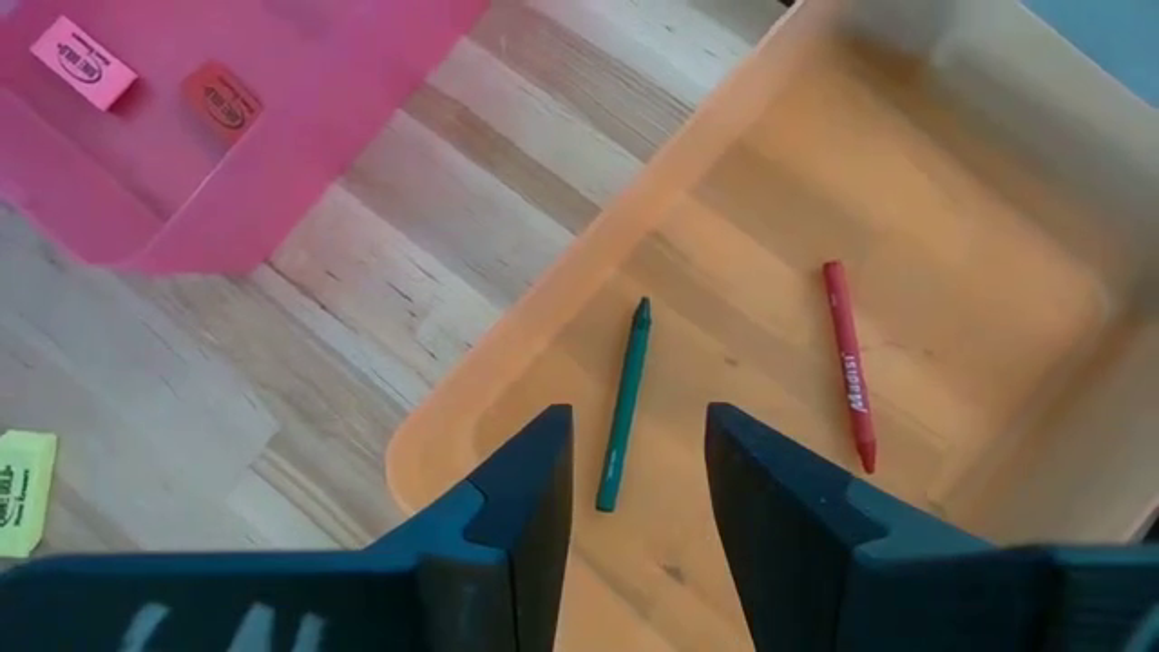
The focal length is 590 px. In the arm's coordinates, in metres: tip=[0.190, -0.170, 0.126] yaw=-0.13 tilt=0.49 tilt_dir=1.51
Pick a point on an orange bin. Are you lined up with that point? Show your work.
Orange bin: pixel (761, 216)
Where the gripper would land: (628, 416)
Gap right in the picture ≈ 0.057 m
Gap up in the picture ≈ 0.085 m
Picture right, in the arm's axes = (cos(yaw), sin(yaw)) = (cos(-0.13), sin(-0.13)) = (0.992, -0.130)
Picture up, in the arm's axes = (-sin(yaw), cos(yaw)) = (0.130, 0.992)
Move = gap right × picture right + gap up × picture up = 0.057 × (0.992, -0.130) + 0.085 × (0.130, 0.992) = (0.068, 0.077) m
Target = tip + move = (0.190, -0.170) + (0.068, 0.077) = (0.258, -0.093) m
Distance to move = √(0.068² + 0.077²) = 0.103 m
Lined up (within 0.02 m)? 0.103 ≥ 0.02, so no
